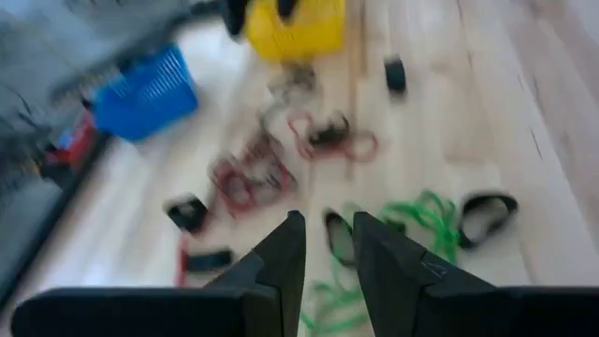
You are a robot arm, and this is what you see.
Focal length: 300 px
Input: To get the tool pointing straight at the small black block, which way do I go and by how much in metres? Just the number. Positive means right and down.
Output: +0.097, -0.043
